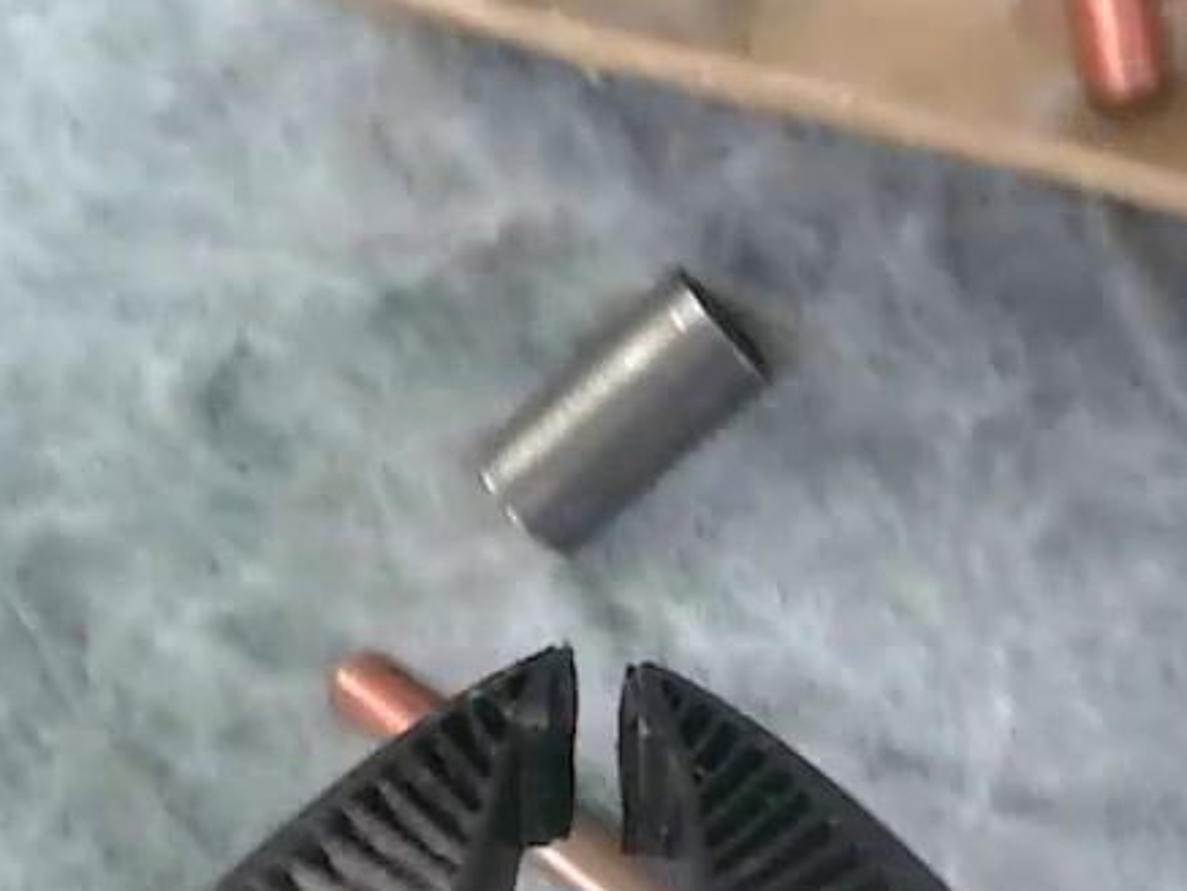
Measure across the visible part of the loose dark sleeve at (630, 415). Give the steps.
Actual span ≈ 1.8 cm
Edges: (576, 352), (672, 463)
Span in the image = √((672 - 576)² + (463 - 352)²) = 147 px
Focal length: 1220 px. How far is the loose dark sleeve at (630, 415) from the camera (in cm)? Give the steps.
Depth = focal length · actual span / span in the image = 1220 · 1.8 / 147 = 14.9 cm
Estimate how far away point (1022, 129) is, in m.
0.145
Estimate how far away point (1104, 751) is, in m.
0.150
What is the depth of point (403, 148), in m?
0.159
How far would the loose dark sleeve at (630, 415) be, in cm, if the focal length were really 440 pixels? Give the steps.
Depth = focal length · actual span / span in the image = 440 · 1.8 / 147 = 5.4 cm
